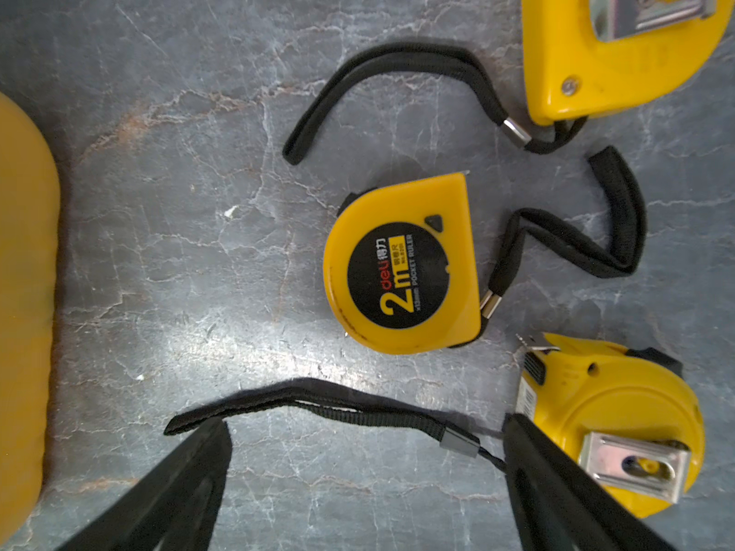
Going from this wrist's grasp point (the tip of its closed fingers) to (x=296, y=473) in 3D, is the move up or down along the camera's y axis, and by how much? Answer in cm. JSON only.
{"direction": "down", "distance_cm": 4.6}

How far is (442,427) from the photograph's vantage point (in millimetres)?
142

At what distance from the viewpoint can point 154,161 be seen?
0.445ft

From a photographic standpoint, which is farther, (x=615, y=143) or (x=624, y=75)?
(x=615, y=143)

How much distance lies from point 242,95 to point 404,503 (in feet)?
0.632

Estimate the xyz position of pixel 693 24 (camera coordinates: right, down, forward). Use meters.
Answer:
(0.098, -0.070, 0.092)

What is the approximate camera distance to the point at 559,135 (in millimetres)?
111

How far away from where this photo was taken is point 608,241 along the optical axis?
126 millimetres

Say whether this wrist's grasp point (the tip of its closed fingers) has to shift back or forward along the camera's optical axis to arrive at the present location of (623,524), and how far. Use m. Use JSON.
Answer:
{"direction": "back", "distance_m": 0.045}

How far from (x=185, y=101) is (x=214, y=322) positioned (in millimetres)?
93

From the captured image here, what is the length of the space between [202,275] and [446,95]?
0.129m

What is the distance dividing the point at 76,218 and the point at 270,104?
0.353 ft

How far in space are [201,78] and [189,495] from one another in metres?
0.141

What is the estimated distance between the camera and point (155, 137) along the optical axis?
0.438ft

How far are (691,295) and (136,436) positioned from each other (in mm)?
267

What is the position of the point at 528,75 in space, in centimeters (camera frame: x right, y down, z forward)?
(5.8, -6.7, 11.0)

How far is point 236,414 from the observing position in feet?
0.512

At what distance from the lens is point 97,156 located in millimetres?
137

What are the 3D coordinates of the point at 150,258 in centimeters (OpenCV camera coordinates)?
(-10.3, -0.8, 14.4)

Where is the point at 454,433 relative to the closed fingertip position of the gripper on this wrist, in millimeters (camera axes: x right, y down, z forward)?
(39, 17, 44)

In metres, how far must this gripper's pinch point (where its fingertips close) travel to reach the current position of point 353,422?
0.050

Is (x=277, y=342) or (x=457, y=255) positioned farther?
(x=277, y=342)

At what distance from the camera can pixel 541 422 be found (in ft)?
0.384

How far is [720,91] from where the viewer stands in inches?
4.46
